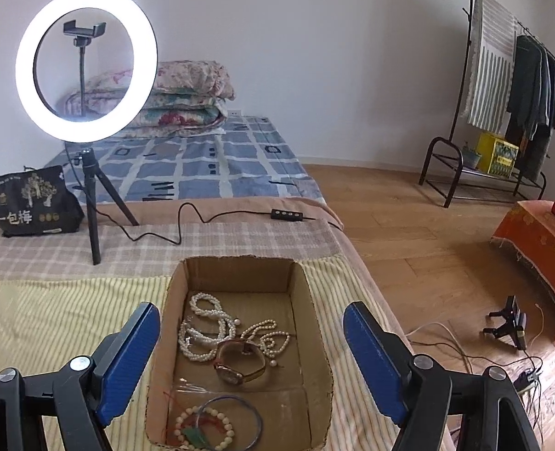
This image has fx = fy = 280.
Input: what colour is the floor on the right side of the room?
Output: the floor is a light brown wood colour.
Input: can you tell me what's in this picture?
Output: a bedroom seen from a gripper, with a ring light on a stand, a bed with folded bedding, an open box of jewellery on a striped cloth, and a clothes rack off to the right.
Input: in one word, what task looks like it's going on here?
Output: sorting
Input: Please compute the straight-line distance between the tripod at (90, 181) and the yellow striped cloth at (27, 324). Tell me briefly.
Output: ~26.5 cm
